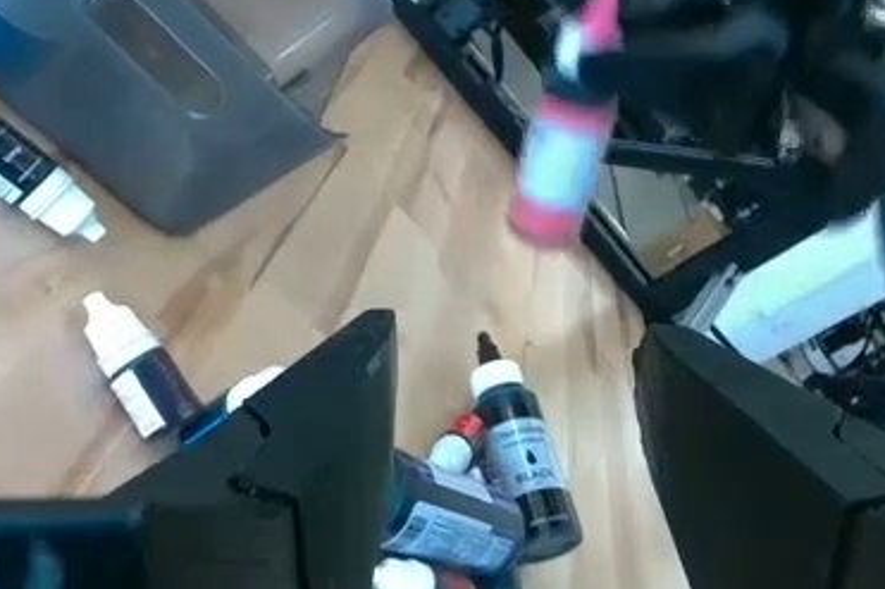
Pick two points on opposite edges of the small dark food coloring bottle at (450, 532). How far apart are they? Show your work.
Physical size ≈ 2.6 cm
Edges: (443, 564), (463, 478)
Size in pixels = √((463 - 443)² + (564 - 478)²) = 88 px
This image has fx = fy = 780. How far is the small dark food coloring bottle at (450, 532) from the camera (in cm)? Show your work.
Distance from the camera = focal length × physical size / size in pixels = 780 × 2.6 / 88 = 23.0 cm
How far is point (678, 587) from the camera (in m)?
0.400
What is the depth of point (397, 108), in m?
0.482
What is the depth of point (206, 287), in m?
0.248
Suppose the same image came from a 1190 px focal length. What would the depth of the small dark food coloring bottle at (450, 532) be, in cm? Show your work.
Distance from the camera = focal length × physical size / size in pixels = 1190 × 2.6 / 88 = 35.2 cm
